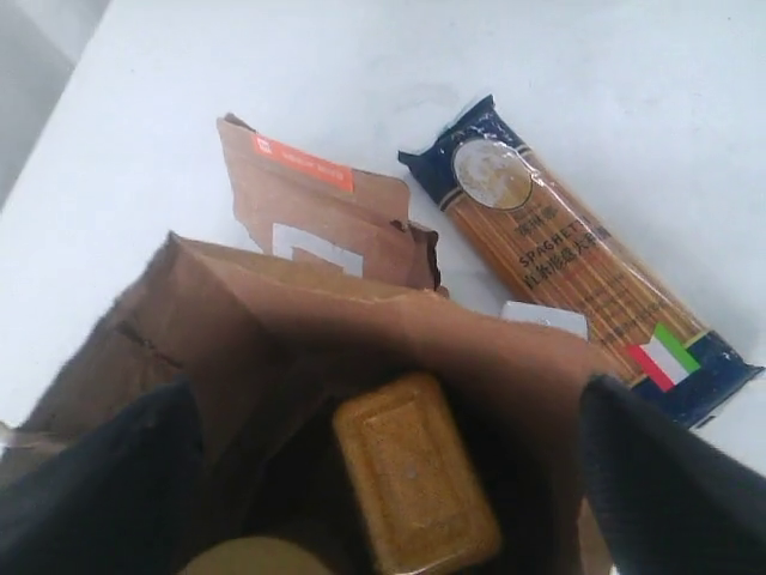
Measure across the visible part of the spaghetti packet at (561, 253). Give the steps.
Physical size ≈ 27.8 cm
Edges: (442, 133), (716, 409)
Apparent size = sqrt((716 - 442)^2 + (409 - 133)^2) = 389 px
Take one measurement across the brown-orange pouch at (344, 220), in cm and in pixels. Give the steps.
Physical size ≈ 13.4 cm
Edges: (229, 177), (435, 255)
Apparent size = sqrt((435 - 229)^2 + (255 - 177)^2) = 220 px
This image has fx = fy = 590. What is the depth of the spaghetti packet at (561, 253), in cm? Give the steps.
Distance = focal length * physical size / apparent size = 590 * 27.8 / 389 = 42.2 cm
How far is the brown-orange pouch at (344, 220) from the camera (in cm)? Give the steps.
Distance = focal length * physical size / apparent size = 590 * 13.4 / 220 = 35.9 cm
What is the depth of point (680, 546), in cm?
8.2
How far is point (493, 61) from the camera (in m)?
0.549
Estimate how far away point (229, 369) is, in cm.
29.3
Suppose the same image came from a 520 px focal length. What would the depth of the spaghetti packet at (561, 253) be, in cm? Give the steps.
Distance = focal length * physical size / apparent size = 520 * 27.8 / 389 = 37.2 cm
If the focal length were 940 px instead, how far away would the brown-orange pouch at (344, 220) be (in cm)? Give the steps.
Distance = focal length * physical size / apparent size = 940 * 13.4 / 220 = 57.3 cm
